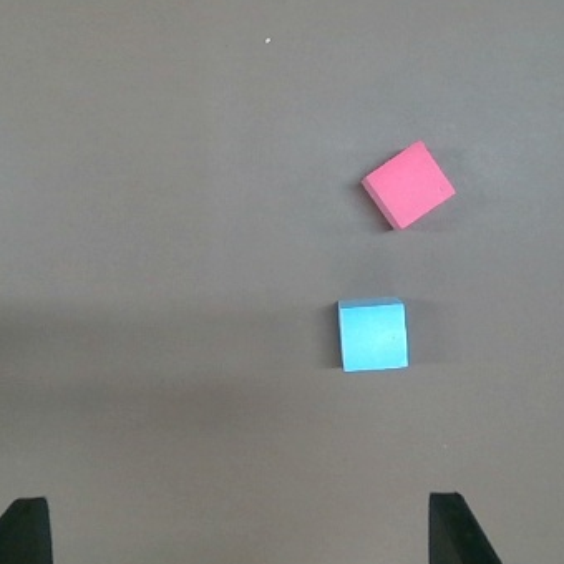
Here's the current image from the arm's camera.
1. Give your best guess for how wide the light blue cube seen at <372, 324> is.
6.0 cm
